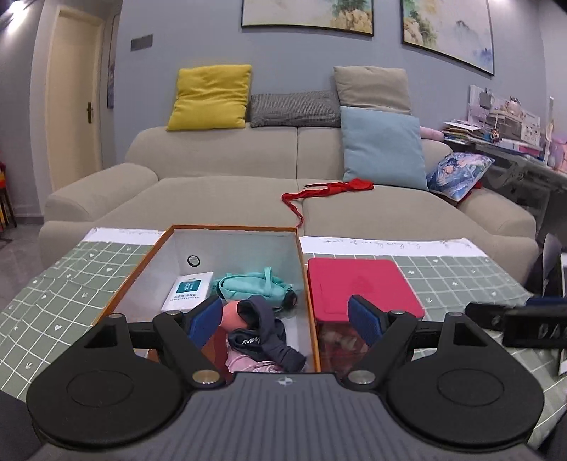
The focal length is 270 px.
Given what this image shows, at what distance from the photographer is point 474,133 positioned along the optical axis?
111.0 cm

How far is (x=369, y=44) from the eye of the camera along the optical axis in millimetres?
1175

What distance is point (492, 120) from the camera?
1.186 metres

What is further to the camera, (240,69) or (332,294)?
(240,69)

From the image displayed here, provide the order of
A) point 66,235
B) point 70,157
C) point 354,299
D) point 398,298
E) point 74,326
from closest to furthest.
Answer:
point 354,299 < point 398,298 < point 74,326 < point 66,235 < point 70,157

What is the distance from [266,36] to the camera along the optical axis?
3.853 feet

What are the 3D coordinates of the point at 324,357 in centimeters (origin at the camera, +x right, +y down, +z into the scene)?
(4.2, 12.7, 25.4)

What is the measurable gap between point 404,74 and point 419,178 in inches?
25.70

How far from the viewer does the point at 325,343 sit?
0.803 ft

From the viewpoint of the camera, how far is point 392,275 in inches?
11.55

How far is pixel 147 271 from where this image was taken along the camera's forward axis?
0.318 meters

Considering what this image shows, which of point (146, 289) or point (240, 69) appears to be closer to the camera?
point (146, 289)

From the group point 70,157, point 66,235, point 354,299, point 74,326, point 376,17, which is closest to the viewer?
point 354,299

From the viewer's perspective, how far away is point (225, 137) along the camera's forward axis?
124.3 cm

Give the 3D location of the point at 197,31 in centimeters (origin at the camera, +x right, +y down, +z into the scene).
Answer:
(-50.7, -120.2, 114.5)

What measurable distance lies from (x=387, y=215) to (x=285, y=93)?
947 mm

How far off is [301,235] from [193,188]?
0.545m

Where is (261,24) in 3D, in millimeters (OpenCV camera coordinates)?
(-126, -1184, 1124)

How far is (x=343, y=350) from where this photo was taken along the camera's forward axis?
0.251m

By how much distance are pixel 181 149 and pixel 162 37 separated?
80.3 cm

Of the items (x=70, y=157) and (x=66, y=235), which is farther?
(x=70, y=157)

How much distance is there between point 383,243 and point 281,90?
3.596ft

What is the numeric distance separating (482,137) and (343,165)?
89.2 centimetres
